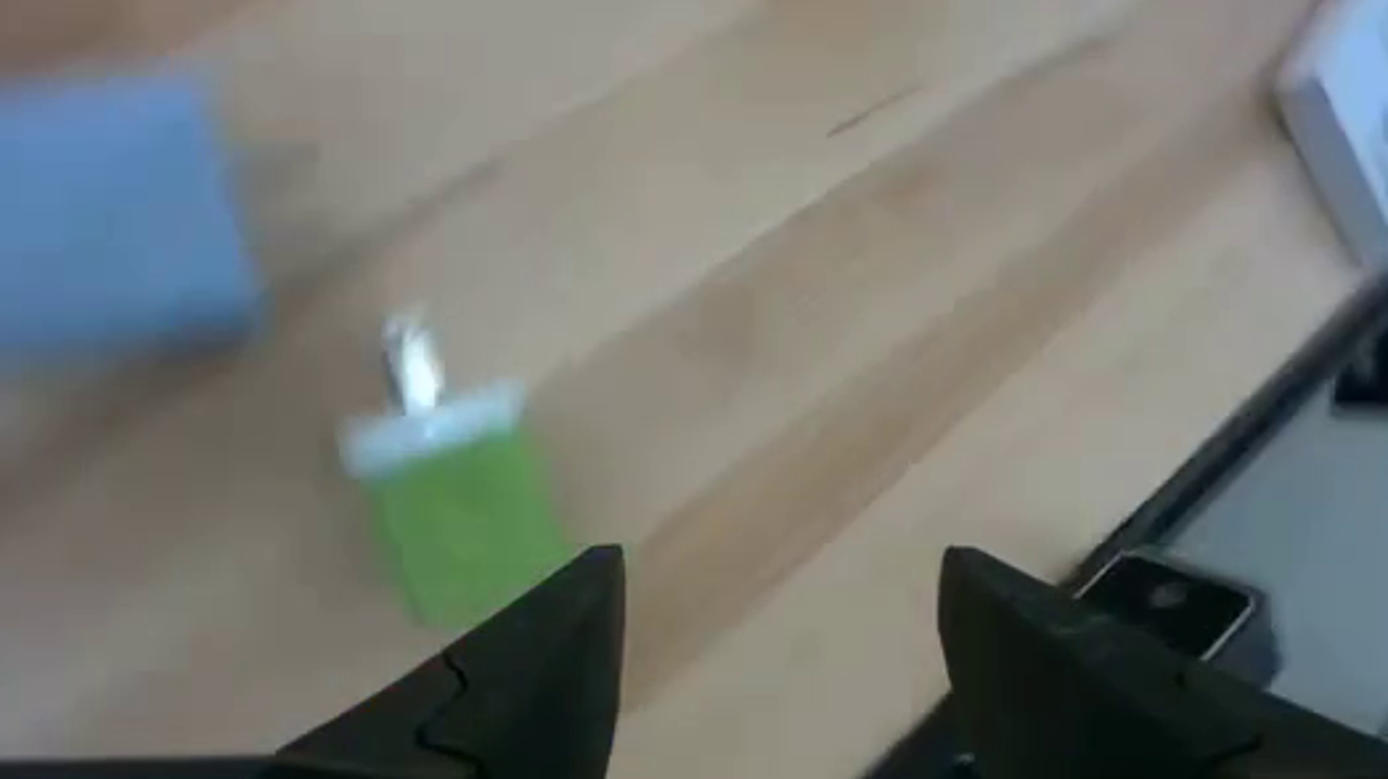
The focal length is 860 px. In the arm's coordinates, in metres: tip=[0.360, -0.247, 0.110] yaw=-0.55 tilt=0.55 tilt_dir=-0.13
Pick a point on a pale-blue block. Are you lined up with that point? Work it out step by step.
Pale-blue block: pixel (64, 184)
Going straight down, the gripper lands at: (544, 473)
Gap right in the picture ≈ -0.081 m
Gap up in the picture ≈ 0.056 m
Picture right, in the arm's axes = (cos(yaw), sin(yaw)) = (cos(-0.55), sin(-0.55)) = (0.853, -0.523)
Picture up, in the arm's axes = (-sin(yaw), cos(yaw)) = (0.523, 0.853)
Move = gap right · picture right + gap up · picture up = -0.081 · (0.853, -0.523) + 0.056 · (0.523, 0.853) = (-0.040, 0.090) m
New position = tip + move = (0.360, -0.247) + (-0.040, 0.090) = (0.320, -0.157) m
Distance to move = √((-0.040)² + 0.090²) = 0.098 m
Lined up (within 0.02 m)? 0.098 ≥ 0.02, so no
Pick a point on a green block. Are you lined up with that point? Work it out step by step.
Green block: pixel (456, 494)
Going straight down, the gripper lands at: (544, 473)
Gap right in the picture ≈ -0.025 m
Gap up in the picture ≈ 0.002 m
Picture right, in the arm's axes = (cos(yaw), sin(yaw)) = (cos(-0.55), sin(-0.55)) = (0.853, -0.523)
Picture up, in the arm's axes = (-sin(yaw), cos(yaw)) = (0.523, 0.853)
Move = gap right · picture right + gap up · picture up = -0.025 · (0.853, -0.523) + 0.002 · (0.523, 0.853) = (-0.020, 0.015) m
New position = tip + move = (0.360, -0.247) + (-0.020, 0.015) = (0.340, -0.232) m
Distance to move = √((-0.020)² + 0.015²) = 0.025 m
Lined up (within 0.02 m)? 0.025 ≥ 0.02, so no
